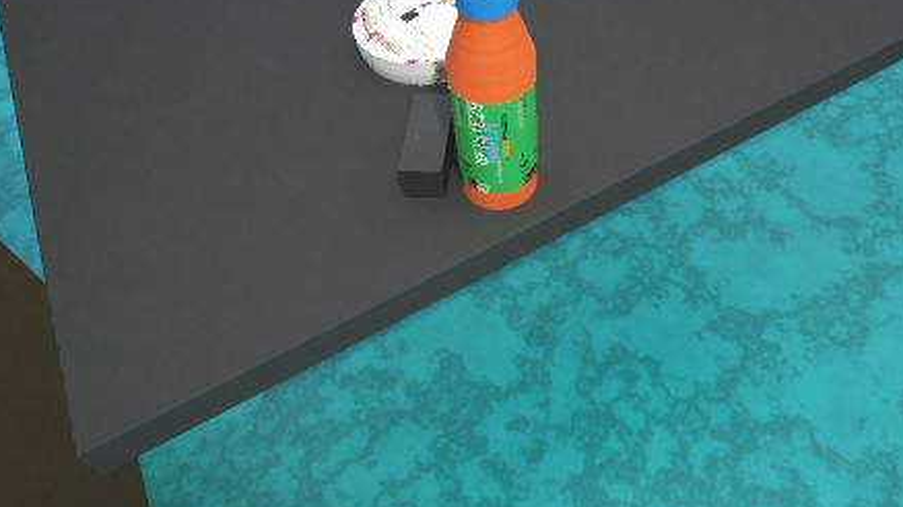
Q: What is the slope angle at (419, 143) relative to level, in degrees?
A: 0°.
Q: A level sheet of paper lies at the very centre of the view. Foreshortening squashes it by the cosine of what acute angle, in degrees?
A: 36°.
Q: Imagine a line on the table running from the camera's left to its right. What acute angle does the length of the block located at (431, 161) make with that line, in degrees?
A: 83°.
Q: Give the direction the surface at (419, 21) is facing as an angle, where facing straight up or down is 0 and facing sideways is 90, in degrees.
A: 0°.
